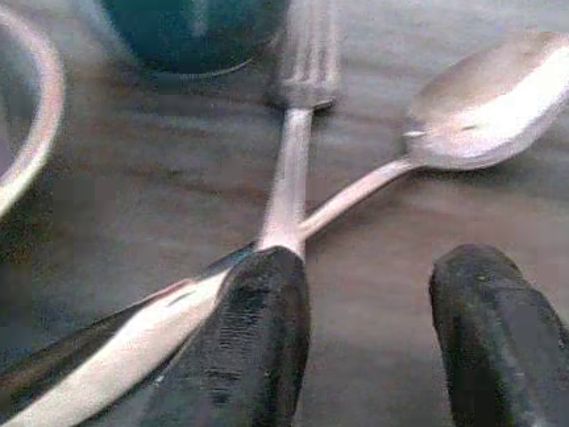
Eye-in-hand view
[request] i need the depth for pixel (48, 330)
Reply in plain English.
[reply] About 10.7 cm from the camera.
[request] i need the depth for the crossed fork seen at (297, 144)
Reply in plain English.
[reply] About 14.7 cm from the camera.
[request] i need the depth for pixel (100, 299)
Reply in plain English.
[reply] About 11.2 cm from the camera.
